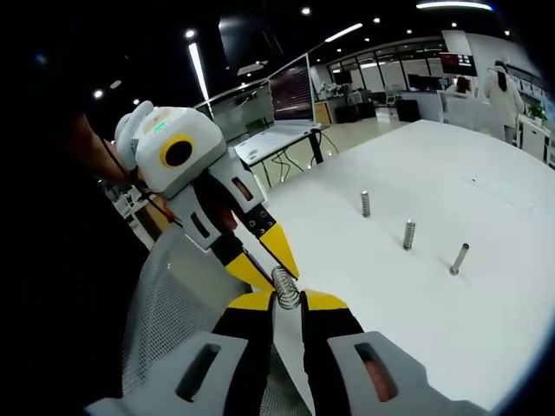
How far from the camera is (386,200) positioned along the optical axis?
367 millimetres

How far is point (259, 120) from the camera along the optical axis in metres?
5.523

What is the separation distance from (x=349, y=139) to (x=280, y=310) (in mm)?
3492

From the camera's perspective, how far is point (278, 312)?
9.82 inches

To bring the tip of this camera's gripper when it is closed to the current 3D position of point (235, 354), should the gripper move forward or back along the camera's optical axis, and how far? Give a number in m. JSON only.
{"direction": "back", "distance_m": 0.078}

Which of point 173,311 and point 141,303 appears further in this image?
point 173,311

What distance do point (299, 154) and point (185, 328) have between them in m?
3.263

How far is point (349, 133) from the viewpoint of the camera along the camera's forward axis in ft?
11.704

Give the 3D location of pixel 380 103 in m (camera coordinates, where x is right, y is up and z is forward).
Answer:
(2.698, 3.054, 4.005)

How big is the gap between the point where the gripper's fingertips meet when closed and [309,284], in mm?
162

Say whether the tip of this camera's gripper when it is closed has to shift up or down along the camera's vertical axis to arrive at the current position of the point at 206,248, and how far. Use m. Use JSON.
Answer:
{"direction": "up", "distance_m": 0.032}

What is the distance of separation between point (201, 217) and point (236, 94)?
6344 millimetres

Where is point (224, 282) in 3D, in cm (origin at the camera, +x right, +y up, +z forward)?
(-11.0, -12.9, 30.7)

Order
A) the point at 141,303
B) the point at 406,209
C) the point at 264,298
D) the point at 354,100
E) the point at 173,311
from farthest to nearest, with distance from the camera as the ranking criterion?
the point at 354,100, the point at 406,209, the point at 173,311, the point at 141,303, the point at 264,298

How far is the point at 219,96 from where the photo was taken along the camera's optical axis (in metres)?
4.835

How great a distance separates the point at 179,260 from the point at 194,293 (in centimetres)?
5.8

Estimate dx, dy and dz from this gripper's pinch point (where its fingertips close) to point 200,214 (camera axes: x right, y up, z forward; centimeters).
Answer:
(-7.6, 5.9, 2.1)

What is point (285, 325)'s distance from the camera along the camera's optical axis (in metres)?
0.228

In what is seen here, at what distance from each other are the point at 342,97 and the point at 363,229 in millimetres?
5274

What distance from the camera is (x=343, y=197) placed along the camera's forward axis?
43.5cm

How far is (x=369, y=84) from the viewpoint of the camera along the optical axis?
408.1 centimetres

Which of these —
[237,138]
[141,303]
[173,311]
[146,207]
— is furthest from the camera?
[237,138]

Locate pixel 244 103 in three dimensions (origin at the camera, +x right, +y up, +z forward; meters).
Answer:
(-1.291, 3.545, 5.169)

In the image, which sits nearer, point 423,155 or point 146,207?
point 423,155

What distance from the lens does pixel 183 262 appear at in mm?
260

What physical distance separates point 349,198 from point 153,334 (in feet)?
1.505

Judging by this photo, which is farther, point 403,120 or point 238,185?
point 403,120
